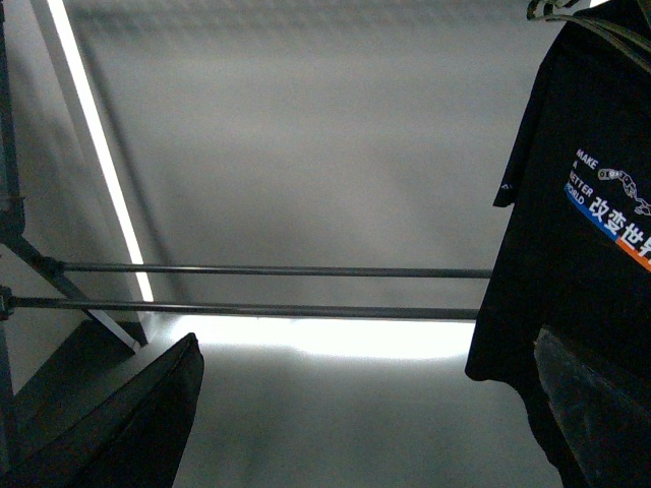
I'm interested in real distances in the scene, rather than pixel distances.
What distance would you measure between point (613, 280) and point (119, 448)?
70.0 cm

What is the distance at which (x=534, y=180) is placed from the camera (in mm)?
711

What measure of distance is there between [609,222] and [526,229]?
170 mm

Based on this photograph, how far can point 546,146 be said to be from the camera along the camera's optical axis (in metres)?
0.676

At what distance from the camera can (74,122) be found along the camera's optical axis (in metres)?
1.322

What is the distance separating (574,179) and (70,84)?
55.34 inches

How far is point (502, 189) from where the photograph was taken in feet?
2.431

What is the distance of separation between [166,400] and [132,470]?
1.3 cm

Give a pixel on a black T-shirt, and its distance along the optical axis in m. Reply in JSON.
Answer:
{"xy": [580, 234], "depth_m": 0.648}

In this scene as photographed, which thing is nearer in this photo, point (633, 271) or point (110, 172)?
point (633, 271)

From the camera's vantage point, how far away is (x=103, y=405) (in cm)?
7.2

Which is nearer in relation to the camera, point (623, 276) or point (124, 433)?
point (124, 433)

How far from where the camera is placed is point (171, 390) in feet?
0.270

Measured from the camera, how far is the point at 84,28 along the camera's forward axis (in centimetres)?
122.5

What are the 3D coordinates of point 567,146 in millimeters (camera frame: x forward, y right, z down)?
(649, 390, -165)

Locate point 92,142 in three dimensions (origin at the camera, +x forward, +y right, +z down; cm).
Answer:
(136.0, -79.2, -36.0)

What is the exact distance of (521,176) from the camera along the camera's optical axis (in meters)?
0.727
